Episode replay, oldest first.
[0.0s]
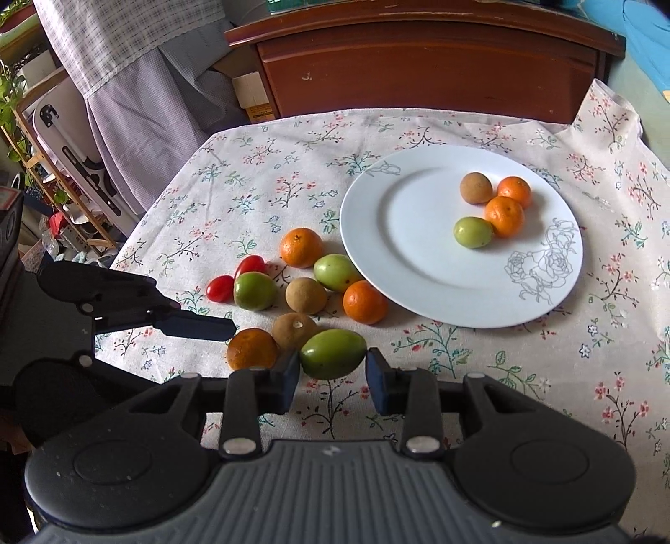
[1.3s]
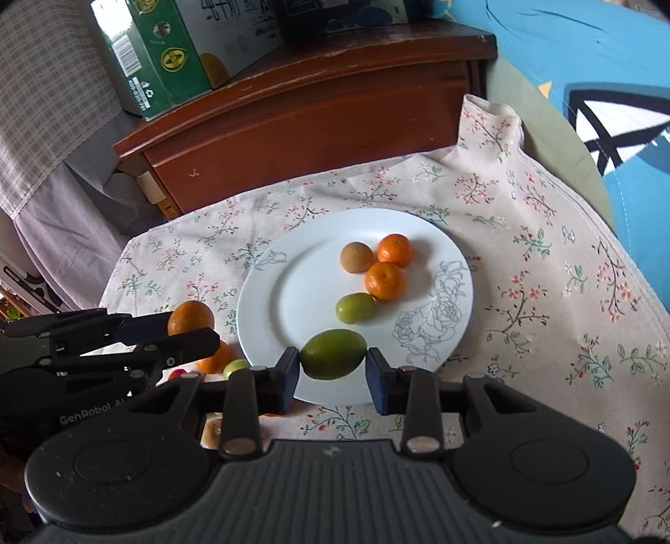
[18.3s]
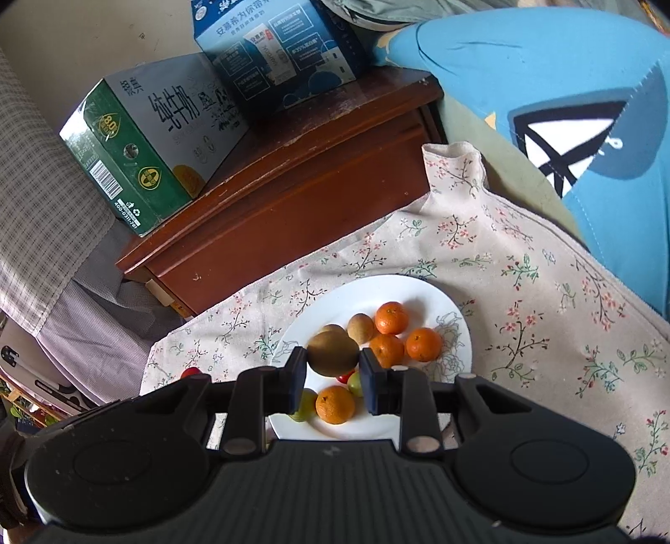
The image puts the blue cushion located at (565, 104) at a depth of 11.2 centimeters.
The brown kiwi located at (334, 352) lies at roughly 13.8 centimeters from the camera.
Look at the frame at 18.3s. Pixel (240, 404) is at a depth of 7.3 centimeters.
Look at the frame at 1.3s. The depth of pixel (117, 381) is 10.8 centimeters.
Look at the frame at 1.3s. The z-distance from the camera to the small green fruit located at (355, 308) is 24.0 centimeters.
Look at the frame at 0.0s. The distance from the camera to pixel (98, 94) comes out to 42.3 centimeters.
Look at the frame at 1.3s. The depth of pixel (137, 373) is 12.0 centimeters.
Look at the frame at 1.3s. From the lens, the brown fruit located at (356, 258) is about 27.2 centimeters away.
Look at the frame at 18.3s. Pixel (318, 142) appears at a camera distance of 31.3 centimeters.
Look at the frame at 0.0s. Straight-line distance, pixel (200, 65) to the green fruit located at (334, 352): 60.9 centimeters.
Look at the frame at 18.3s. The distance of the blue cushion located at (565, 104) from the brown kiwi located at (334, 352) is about 18.2 centimeters.
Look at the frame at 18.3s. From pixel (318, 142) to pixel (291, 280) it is 18.7 centimeters.
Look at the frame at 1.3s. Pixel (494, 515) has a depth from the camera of 3.5 centimeters.
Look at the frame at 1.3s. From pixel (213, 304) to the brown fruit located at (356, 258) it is 16.1 centimeters.
